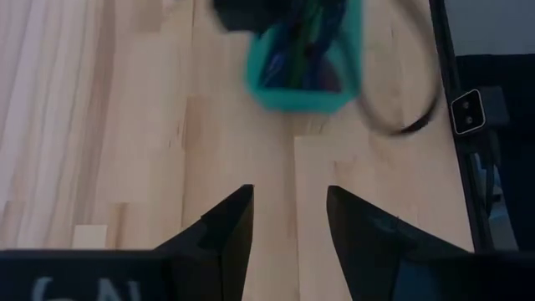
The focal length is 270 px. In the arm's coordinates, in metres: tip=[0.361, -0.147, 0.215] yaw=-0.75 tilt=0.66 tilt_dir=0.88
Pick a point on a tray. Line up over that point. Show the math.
Tray: pixel (305, 99)
Where the gripper would land: (287, 225)
Error right in the image ≈ 0.026 m
Error up in the image ≈ 0.158 m
Image right, in the arm's axes = (cos(yaw), sin(yaw)) = (cos(-0.75), sin(-0.75)) = (0.732, -0.682)
Image up, in the arm's axes = (-sin(yaw), cos(yaw)) = (0.682, 0.732)
Move = error right · image right + error up · image up = 0.026 · (0.732, -0.682) + 0.158 · (0.682, 0.732) = (0.127, 0.098) m
Goal = tip + move = (0.361, -0.147) + (0.127, 0.098) = (0.488, -0.049) m
Distance to move = √(0.127² + 0.098²) = 0.160 m
Lined up before the move (within 0.02 m)? 0.160 ≥ 0.02, so no
